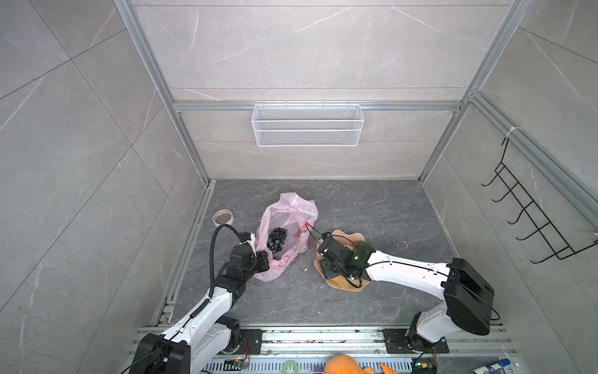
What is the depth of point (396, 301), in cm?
83.8
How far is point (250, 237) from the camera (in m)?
0.805
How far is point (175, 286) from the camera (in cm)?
89.2
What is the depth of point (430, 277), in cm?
47.5
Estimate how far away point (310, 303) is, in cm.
83.3
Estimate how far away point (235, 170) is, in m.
1.222
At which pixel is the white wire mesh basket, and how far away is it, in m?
(273, 128), 0.956 m
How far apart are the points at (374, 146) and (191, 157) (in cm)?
90.2
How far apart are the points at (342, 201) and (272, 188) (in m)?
0.369
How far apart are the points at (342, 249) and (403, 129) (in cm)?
68.8
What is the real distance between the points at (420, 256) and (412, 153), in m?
0.508
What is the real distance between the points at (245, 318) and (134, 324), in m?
0.364
